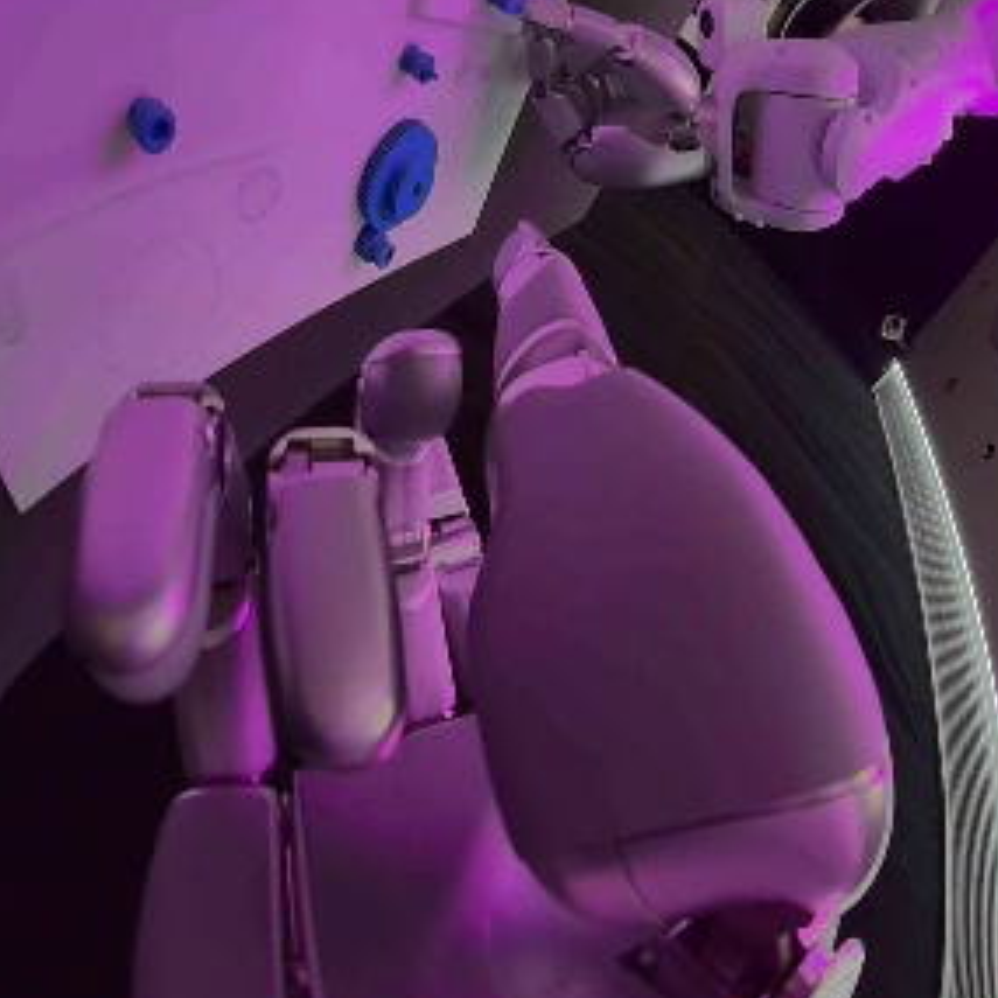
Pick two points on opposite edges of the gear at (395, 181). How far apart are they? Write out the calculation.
Real size ≈ 7.6 cm
Opposite edges: (354, 250), (426, 130)
Apparent size = √((426 − 354)² + (250 − 130)²) = 140 px
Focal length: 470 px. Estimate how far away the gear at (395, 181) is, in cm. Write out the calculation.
Depth = focal length × real size ÷ apparent size = 470 × 7.6 ÷ 140 = 25.5 cm
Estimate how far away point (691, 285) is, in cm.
187.0
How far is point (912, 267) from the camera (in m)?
2.411
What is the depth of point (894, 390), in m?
2.388
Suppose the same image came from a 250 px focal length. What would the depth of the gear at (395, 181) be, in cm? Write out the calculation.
Depth = focal length × real size ÷ apparent size = 250 × 7.6 ÷ 140 = 13.6 cm
